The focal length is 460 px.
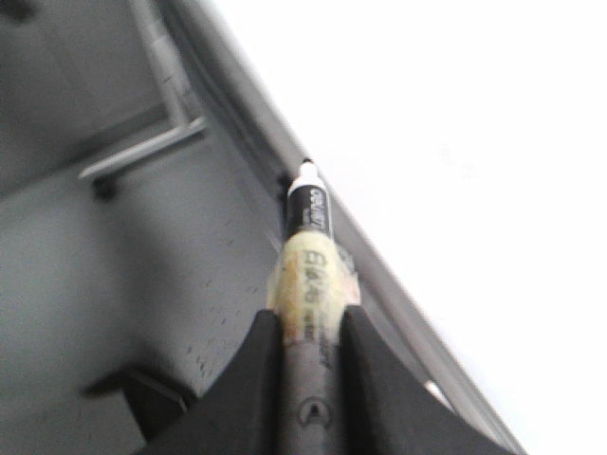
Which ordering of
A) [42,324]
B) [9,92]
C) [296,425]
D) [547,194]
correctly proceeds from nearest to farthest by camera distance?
[296,425], [547,194], [9,92], [42,324]

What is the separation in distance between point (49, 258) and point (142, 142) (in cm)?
38.6

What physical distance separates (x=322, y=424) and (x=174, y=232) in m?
1.19

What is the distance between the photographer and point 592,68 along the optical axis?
0.694ft

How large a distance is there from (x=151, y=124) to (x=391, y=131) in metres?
1.17

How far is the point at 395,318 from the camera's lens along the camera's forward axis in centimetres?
28.9

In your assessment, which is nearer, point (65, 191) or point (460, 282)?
point (460, 282)

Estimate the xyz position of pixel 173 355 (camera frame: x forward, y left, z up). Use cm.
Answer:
(107.6, 31.0, -31.9)

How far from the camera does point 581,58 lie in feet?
0.70

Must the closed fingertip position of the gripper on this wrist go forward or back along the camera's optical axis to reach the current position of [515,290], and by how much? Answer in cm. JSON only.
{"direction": "forward", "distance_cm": 12.5}

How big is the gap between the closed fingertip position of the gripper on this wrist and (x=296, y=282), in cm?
1.6

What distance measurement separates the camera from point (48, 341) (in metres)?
1.09

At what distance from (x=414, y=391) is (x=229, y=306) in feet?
3.58

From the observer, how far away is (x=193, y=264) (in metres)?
1.18

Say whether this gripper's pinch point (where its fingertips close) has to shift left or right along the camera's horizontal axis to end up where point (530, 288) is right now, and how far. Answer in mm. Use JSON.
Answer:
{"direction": "right", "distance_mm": 113}

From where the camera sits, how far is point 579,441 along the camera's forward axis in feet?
0.75

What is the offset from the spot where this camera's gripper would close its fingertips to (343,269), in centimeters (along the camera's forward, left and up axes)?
(1.6, -1.0, 1.7)

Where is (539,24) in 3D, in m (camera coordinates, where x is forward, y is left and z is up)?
(0.225, -0.111, 0.093)

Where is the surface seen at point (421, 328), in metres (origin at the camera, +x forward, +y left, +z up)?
(0.279, -0.068, -0.066)

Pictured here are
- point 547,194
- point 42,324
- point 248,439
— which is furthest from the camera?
point 42,324

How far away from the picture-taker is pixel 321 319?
0.11m

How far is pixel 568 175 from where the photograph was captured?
0.22 meters

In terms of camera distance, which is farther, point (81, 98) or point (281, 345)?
point (81, 98)

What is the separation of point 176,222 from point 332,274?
1.16m

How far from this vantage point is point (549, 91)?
0.736 ft

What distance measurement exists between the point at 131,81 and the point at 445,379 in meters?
1.13

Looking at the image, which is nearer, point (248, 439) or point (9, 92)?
point (248, 439)
